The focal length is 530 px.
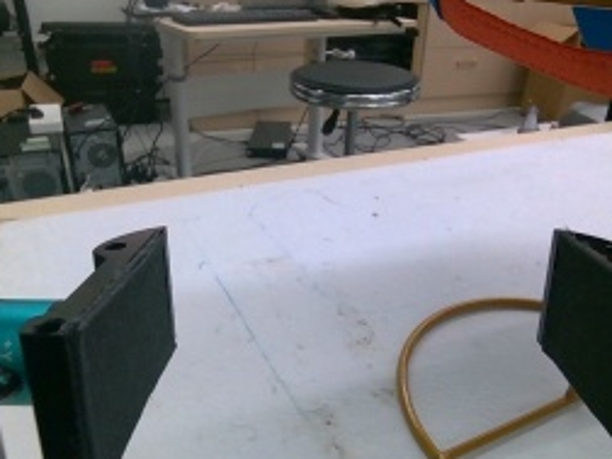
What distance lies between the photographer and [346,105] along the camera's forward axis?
1.188 m

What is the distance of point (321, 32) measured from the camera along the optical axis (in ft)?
5.145

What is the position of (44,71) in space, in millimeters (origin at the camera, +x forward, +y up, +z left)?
(2581, 774, 1279)

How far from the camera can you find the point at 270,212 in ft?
1.394

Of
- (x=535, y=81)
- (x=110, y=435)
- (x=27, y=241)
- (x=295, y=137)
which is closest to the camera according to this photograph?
(x=110, y=435)

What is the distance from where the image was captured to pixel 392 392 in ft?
0.830

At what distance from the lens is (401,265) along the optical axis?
14.06 inches

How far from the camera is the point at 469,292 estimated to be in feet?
1.083

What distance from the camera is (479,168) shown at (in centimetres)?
52.6

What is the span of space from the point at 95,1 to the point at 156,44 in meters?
0.445

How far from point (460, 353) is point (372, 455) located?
0.280 ft

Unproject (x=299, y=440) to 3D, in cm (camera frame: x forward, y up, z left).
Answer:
(22.6, -9.1, 0.3)

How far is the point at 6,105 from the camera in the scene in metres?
2.148

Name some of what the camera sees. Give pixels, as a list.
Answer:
- ring [421,365]

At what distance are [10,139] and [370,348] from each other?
1454 millimetres

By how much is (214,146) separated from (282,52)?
58.9 centimetres

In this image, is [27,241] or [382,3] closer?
[27,241]

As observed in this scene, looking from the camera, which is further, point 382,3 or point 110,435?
point 382,3
